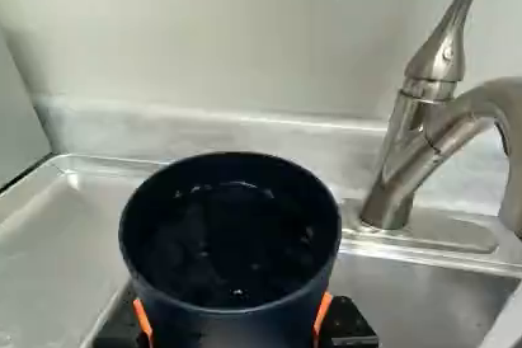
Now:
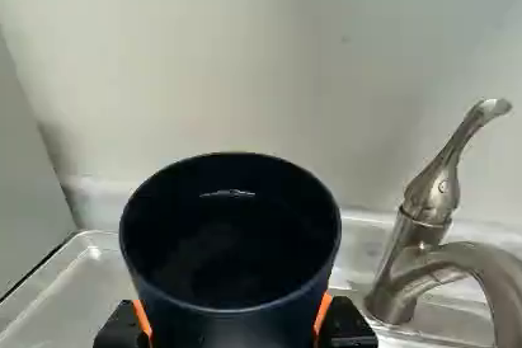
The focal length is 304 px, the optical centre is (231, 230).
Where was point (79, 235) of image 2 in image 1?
[55, 158]
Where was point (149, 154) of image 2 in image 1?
[126, 62]
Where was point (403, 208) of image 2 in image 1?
[403, 90]
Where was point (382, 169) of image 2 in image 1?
[381, 67]
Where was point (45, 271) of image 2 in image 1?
[19, 190]
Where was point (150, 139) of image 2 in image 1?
[126, 42]
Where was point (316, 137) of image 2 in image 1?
[309, 30]
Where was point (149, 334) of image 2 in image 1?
on the gripper
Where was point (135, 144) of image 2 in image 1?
[110, 50]
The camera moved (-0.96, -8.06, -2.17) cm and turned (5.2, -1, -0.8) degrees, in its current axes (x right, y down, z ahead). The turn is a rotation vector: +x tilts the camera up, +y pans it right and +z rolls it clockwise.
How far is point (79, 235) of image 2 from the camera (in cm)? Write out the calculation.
Same point in image 1: (55, 158)
Lens distortion: small
Without the rotation = (55, 158) rotated by (-5.2, 1, 0.8) degrees = (66, 185)
Parallax in y = 185 - 235 = -50 px
Pixels from centre = 185 - 230 = -45 px
Depth = (focal length · move down - pixels from centre · move ahead) / parallax = (304 · (-8.06) - (-45) · (-2.17)) / (-50) = (-2450.24 - 97.65) / (-50) = -2547.89 / (-50) = 51.0 cm
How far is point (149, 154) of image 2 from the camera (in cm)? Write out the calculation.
Same point in image 1: (126, 62)
Lens distortion: small
Without the rotation = (126, 62) rotated by (-5.2, 1, 0.8) degrees = (138, 96)
Parallax in y = 96 - 154 = -58 px
Pixels from centre = 96 - 230 = -134 px
Depth = (focal length · move down - pixels from centre · move ahead) / parallax = (304 · (-8.06) - (-134) · (-2.17)) / (-58) = (-2450.24 - 290.78) / (-58) = -2741.02 / (-58) = 47.3 cm
